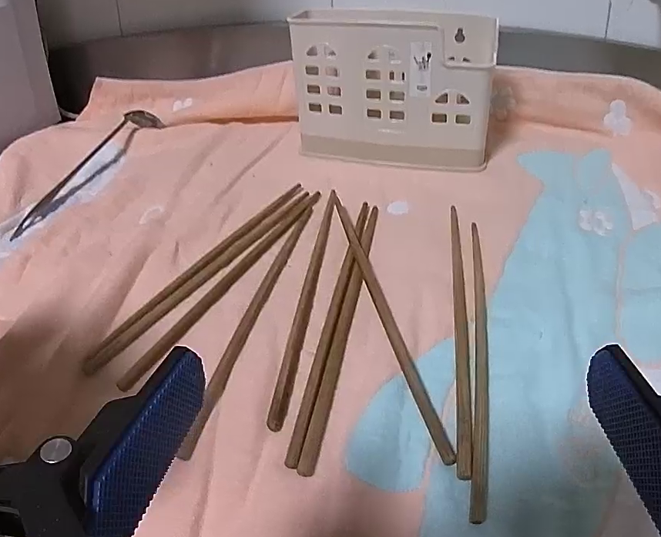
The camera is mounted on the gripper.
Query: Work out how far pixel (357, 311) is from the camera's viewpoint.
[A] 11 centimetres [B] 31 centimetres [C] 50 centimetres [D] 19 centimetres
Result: B
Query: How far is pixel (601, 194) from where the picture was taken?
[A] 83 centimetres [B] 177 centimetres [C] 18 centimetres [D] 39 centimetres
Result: D
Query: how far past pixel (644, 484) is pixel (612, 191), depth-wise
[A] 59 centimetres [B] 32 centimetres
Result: B
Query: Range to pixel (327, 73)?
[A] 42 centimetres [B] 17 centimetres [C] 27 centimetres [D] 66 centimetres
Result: A
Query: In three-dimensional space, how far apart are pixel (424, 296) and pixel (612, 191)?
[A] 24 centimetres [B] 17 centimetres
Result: A
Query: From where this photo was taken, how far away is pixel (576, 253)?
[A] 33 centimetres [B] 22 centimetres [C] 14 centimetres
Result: A
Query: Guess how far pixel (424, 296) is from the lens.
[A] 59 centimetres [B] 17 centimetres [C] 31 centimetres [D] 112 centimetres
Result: C
